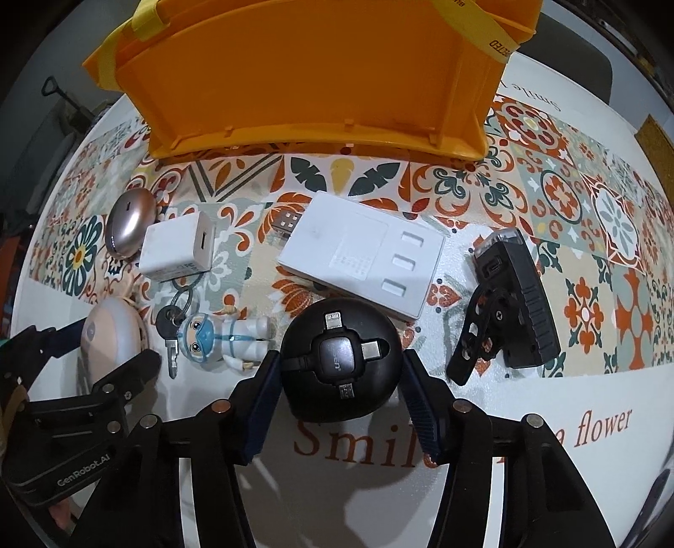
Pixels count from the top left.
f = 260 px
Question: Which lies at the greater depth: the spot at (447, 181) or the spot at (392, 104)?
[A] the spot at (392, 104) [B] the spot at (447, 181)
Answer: B

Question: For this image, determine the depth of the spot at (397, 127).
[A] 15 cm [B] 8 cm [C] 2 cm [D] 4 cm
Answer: A

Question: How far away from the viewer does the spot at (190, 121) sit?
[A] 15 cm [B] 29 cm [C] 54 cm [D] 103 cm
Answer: A

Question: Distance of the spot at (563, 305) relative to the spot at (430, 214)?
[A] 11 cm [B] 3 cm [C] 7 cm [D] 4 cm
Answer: A

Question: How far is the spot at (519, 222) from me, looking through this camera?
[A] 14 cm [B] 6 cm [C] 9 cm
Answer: A

